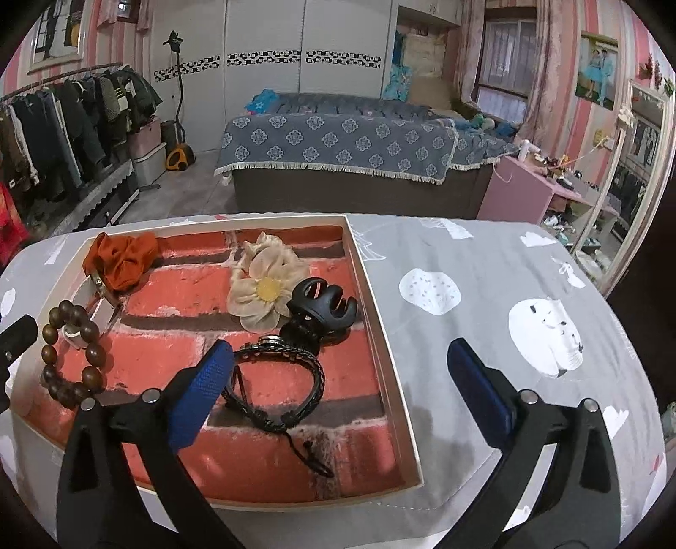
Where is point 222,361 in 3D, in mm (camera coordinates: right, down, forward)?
(-48, 39, 96)

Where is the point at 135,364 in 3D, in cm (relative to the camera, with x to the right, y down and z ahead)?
(-16.0, 7.6, 15.0)

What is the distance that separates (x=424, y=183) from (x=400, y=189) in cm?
16.2

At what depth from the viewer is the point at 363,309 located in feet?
0.656

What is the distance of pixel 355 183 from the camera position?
140.5cm

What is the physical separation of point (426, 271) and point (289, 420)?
0.611ft

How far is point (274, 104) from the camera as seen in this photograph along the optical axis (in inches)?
82.03

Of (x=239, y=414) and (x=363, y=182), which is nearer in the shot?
(x=239, y=414)

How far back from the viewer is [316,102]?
8.038 feet

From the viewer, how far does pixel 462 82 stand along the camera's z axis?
2294 mm

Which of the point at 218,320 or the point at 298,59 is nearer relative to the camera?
the point at 218,320

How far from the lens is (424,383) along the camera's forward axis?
163 millimetres

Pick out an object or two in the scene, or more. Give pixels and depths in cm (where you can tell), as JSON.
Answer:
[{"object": "cream flower scrunchie", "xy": [264, 287], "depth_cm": 19.6}, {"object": "counter", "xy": [486, 270], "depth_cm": 25.5}, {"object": "black braided bracelet", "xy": [281, 389]}]

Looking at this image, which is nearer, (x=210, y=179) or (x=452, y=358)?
(x=452, y=358)

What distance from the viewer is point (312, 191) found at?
1.395 meters

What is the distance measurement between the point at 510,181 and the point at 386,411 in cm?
170.4

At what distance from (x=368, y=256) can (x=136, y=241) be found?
250mm

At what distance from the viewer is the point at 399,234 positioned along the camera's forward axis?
0.976 ft
